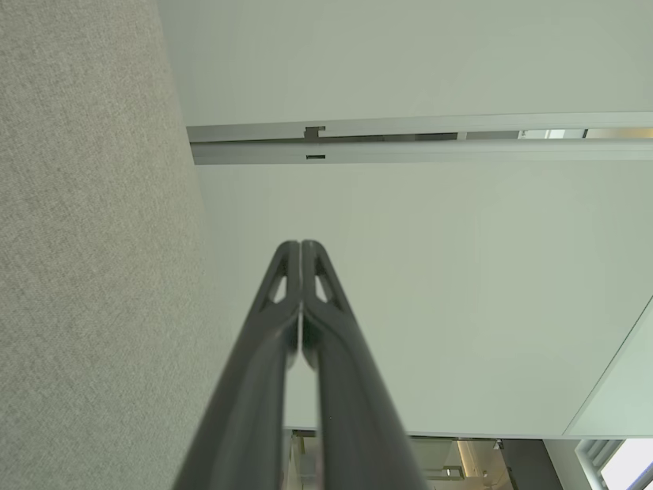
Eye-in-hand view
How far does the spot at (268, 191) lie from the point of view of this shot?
737 mm.

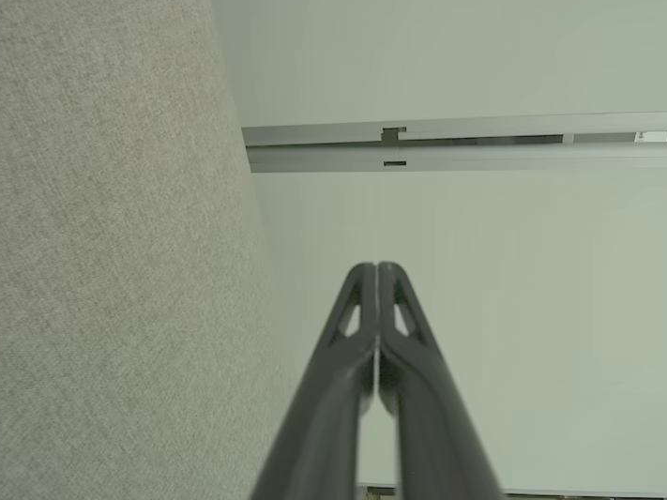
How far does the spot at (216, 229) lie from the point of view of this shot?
321 mm.

